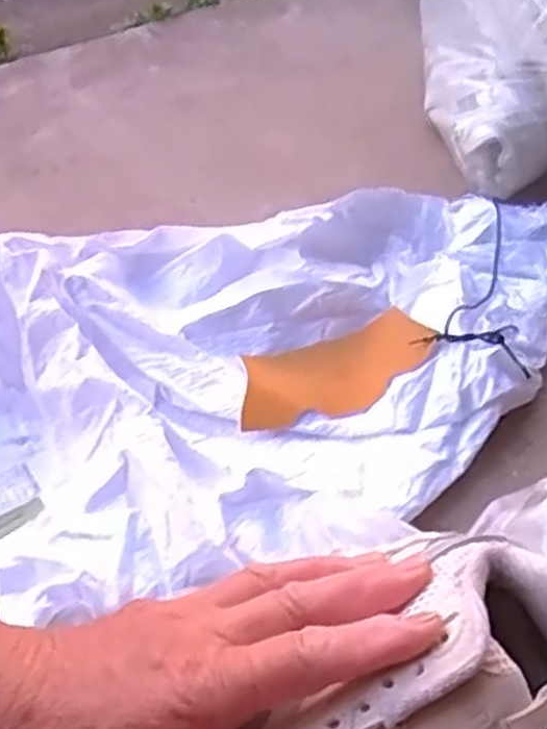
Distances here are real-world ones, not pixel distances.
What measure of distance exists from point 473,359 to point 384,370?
0.10 m

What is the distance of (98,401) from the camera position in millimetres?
853

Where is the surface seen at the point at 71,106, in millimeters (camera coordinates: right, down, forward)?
(-319, -407, 1246)

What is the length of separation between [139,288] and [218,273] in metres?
0.10

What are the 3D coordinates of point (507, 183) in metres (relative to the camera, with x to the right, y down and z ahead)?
(0.340, -0.263, 1.142)

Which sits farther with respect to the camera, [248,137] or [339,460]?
[248,137]

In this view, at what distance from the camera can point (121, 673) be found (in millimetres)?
278

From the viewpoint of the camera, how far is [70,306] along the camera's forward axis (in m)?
0.89

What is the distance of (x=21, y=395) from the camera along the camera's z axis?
35.64 inches

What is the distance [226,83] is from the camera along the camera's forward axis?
129.1 centimetres

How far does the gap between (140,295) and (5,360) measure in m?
0.19

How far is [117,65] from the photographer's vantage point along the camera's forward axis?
129.3 cm

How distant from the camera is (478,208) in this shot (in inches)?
43.34

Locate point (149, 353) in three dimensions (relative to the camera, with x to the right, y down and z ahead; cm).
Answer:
(-13.7, -1.3, 89.5)

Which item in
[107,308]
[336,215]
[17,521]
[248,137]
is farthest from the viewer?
[248,137]

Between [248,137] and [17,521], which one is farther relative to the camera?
[248,137]

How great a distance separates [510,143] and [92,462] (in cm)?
70.5

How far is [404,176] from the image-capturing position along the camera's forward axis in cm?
126.4

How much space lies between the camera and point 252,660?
279 mm

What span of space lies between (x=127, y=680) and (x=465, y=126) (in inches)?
40.73

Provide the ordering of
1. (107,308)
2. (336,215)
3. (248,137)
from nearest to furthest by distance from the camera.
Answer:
(107,308)
(336,215)
(248,137)

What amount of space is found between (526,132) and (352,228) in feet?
0.94

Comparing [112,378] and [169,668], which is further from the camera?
[112,378]
